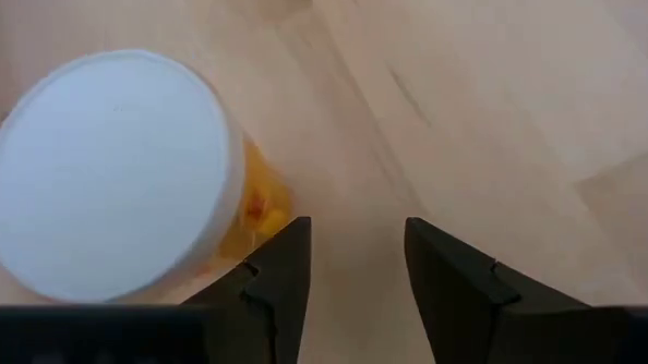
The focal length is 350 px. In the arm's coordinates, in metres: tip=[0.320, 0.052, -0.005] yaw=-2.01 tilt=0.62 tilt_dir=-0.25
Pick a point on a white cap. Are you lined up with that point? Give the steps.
White cap: pixel (115, 171)
Going straight down, the gripper lands at: (363, 231)
Error right in the picture ≈ -0.035 m
Error up in the picture ≈ 0.004 m
Picture right, in the arm's axes = (cos(yaw), sin(yaw)) = (cos(-2.01), sin(-2.01)) = (-0.425, -0.905)
Picture up, in the arm's axes = (-sin(yaw), cos(yaw)) = (0.905, -0.425)
Move = error right * picture right + error up * picture up = -0.035 * (-0.425, -0.905) + 0.004 * (0.905, -0.425) = (0.018, 0.030) m
Target = tip + move = (0.320, 0.052) + (0.018, 0.030) = (0.338, 0.082) m
Length of the move = sqrt(0.018^2 + 0.030^2) = 0.035 m
Lined up (within 0.02 m)? 0.035 >= 0.02, so no
